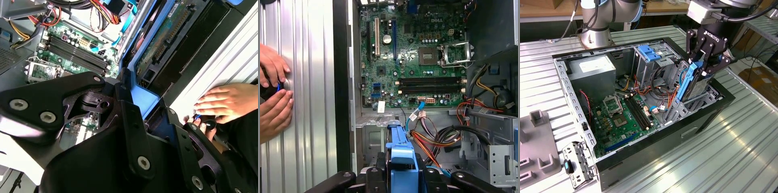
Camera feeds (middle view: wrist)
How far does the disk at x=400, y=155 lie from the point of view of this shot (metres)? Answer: 0.118 metres
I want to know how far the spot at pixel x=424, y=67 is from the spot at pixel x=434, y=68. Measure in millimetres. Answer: 23 millimetres
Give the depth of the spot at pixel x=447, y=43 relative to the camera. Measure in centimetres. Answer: 35.9 centimetres
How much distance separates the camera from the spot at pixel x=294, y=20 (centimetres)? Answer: 40.1 centimetres
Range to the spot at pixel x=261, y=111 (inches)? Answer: 13.9 inches
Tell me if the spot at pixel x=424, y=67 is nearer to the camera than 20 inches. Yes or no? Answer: yes
